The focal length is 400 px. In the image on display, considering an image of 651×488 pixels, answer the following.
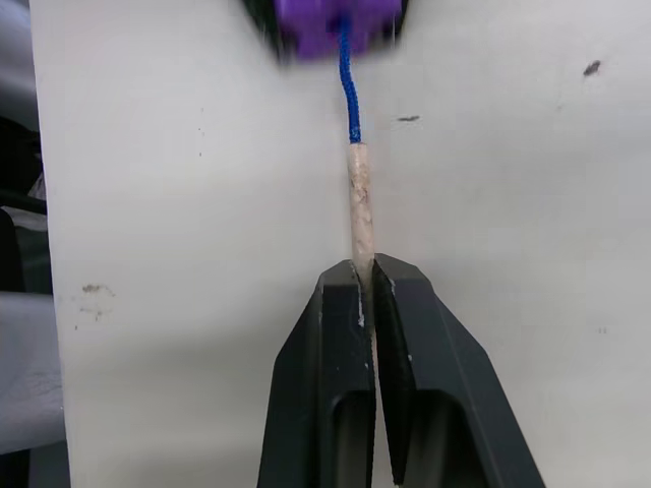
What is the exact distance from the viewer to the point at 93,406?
0.294 ft

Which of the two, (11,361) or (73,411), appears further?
(11,361)

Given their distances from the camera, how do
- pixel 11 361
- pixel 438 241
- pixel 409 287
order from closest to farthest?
pixel 409 287 < pixel 438 241 < pixel 11 361

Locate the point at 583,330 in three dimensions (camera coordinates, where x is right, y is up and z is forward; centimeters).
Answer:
(6.3, -2.2, 9.6)

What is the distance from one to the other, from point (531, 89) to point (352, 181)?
0.200ft

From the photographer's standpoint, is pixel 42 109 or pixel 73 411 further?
pixel 42 109

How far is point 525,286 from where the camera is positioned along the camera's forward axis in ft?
0.322

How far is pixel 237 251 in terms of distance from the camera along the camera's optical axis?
100 mm

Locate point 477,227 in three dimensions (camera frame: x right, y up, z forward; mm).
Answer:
(39, 3, 102)

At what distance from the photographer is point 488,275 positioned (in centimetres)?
9.8

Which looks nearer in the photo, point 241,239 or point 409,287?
point 409,287

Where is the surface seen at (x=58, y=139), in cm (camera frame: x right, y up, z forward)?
(-7.3, 2.7, 10.7)

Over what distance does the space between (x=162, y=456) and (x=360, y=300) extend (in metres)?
0.058

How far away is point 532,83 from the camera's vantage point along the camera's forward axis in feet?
0.377

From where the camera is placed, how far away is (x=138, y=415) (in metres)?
0.090

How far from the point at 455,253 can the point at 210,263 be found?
2.41 inches

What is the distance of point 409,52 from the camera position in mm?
116

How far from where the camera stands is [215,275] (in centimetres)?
9.8

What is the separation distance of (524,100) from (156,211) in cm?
10.7

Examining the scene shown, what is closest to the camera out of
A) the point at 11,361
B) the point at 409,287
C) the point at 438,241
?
the point at 409,287

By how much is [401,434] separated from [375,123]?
7.8cm

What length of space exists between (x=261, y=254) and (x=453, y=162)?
56 mm

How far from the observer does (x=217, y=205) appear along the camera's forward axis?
10.3 cm
